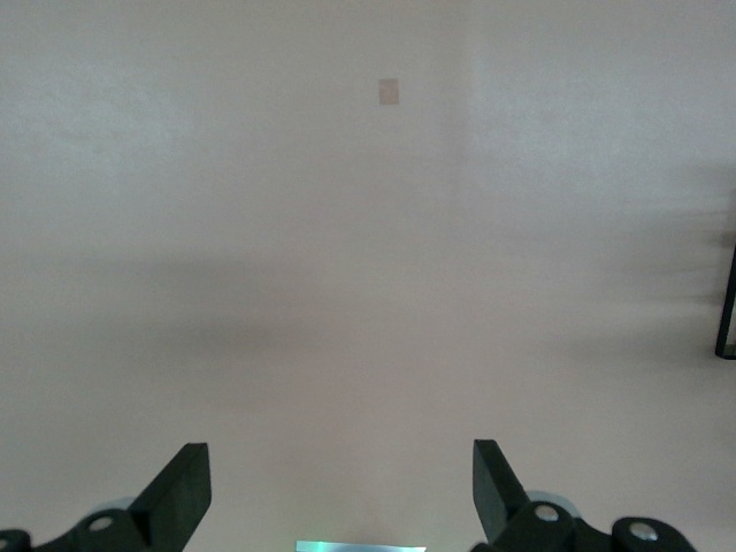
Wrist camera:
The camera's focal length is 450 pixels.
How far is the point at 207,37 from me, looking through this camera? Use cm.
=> Its depth is about 52.3 cm.
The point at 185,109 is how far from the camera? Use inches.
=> Roughly 21.3 in.
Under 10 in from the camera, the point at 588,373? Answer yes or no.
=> No.
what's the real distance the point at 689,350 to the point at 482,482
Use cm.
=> Best guess: 61.1 cm.
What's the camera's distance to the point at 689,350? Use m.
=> It's roughly 0.599 m from the lens.
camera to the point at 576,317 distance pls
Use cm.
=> Roughly 59.1 cm from the viewpoint.
